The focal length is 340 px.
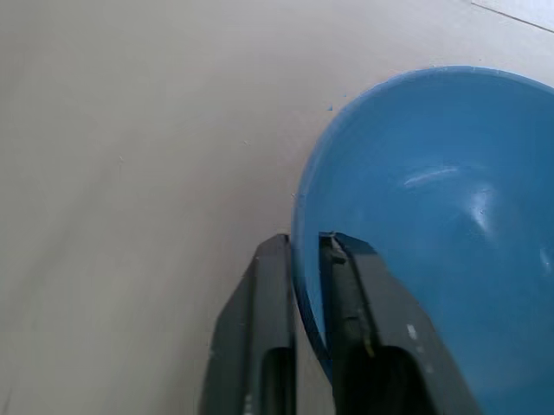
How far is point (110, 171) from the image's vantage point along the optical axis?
0.153 m

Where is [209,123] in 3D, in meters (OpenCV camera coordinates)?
(-0.031, -0.042, 0.169)

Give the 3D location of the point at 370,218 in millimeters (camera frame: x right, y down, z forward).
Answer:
(37, 4, 129)

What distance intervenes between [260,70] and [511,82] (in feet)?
0.382

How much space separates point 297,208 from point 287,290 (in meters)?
0.028

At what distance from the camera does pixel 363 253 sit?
0.079 meters

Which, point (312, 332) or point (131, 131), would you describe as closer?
point (312, 332)

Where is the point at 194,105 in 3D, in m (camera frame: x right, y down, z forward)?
(-0.039, -0.051, 0.172)

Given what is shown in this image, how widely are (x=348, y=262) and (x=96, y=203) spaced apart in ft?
0.377

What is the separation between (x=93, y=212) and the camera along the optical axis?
0.144 metres

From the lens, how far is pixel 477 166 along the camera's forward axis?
137mm

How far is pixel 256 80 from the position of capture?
0.182 m

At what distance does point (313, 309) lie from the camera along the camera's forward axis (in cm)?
8.7

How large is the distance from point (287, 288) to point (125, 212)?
0.102 meters

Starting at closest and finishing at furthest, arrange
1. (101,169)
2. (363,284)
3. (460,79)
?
(363,284)
(460,79)
(101,169)

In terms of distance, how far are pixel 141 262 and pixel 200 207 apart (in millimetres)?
33

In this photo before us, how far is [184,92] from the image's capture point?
0.572ft

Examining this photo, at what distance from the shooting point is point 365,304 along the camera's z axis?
0.065m

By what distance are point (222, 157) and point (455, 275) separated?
111 mm

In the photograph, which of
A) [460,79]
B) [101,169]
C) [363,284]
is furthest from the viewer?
[101,169]

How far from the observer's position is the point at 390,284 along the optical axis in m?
0.069

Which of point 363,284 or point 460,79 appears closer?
point 363,284

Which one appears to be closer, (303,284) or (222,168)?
(303,284)
